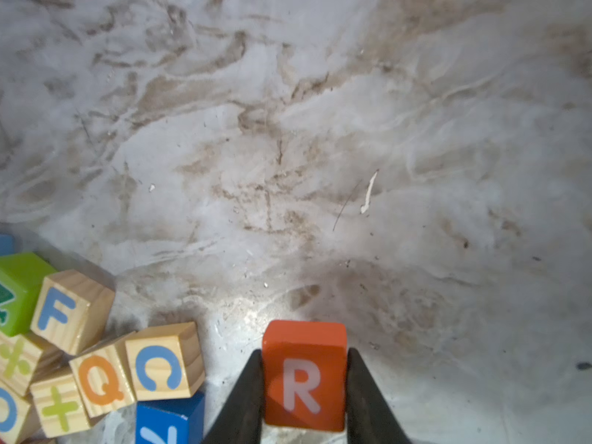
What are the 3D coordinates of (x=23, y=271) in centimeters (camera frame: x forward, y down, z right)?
(13.6, 2.4, -14.2)

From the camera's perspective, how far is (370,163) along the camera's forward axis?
0.365ft

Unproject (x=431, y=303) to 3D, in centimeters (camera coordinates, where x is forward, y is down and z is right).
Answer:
(11.0, 3.4, 6.1)

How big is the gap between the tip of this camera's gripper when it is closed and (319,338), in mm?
14

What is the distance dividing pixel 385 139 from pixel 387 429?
3.80 inches

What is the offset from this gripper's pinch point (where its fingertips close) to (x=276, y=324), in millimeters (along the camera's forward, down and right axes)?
(3, -13, -12)

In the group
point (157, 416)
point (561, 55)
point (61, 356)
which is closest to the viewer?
point (561, 55)

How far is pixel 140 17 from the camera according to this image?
0.128 meters

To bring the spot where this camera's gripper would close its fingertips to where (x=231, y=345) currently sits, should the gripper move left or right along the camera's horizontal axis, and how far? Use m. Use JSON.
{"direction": "left", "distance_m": 0.037}

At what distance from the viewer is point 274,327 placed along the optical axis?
0.096 metres

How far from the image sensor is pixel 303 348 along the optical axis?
8.6cm

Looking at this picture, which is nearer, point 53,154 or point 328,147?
point 328,147

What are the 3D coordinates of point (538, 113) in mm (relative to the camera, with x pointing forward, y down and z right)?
(97, -41, 99)

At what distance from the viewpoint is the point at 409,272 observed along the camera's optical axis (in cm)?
11.1

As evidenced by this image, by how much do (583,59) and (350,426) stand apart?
0.511 ft

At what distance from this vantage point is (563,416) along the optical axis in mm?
103

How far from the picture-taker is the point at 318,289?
0.120 meters

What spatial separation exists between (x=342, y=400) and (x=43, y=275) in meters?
0.164

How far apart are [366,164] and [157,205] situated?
0.108m

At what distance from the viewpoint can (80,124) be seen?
0.139 m

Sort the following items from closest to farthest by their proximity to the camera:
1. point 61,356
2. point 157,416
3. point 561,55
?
point 561,55
point 157,416
point 61,356

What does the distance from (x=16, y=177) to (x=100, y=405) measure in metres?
0.128

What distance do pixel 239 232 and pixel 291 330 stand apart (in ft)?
0.174

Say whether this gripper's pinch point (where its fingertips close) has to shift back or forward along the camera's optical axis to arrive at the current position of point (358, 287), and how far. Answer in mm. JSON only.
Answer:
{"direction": "forward", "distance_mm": 20}

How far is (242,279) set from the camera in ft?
0.415

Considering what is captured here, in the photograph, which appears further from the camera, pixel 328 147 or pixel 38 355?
pixel 38 355

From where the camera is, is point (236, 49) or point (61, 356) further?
point (61, 356)
